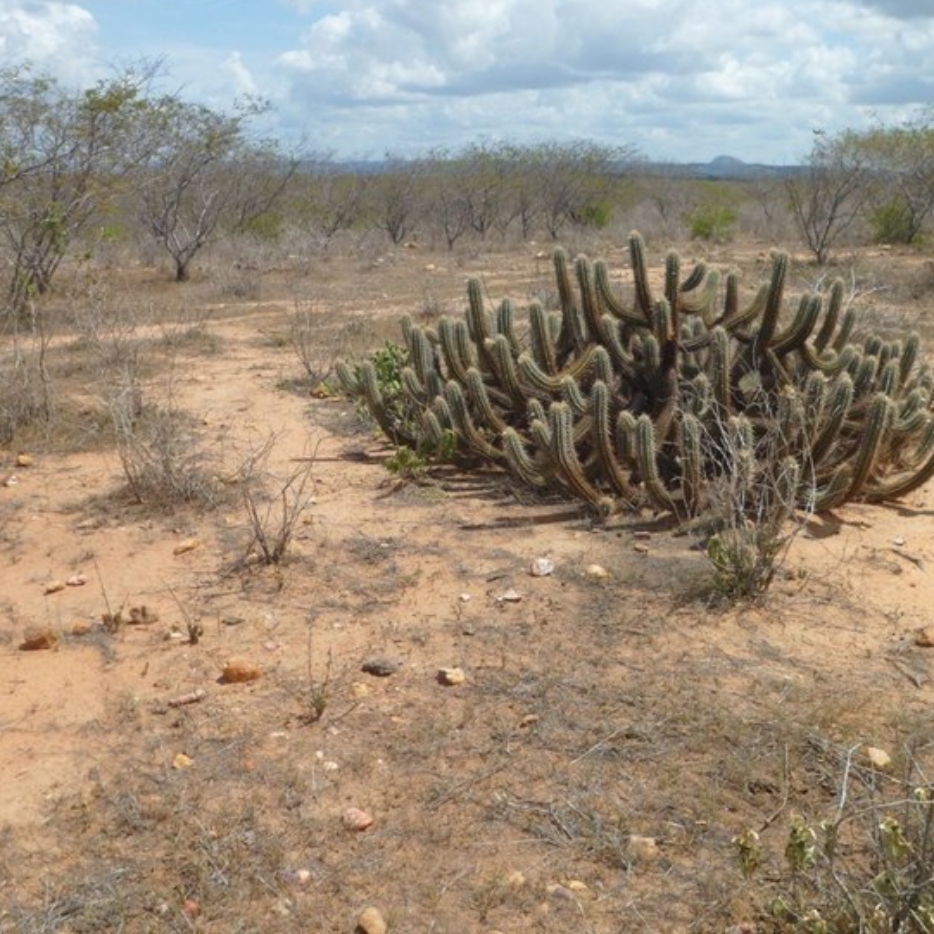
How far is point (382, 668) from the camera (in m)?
3.622
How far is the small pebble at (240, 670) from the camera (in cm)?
353.9
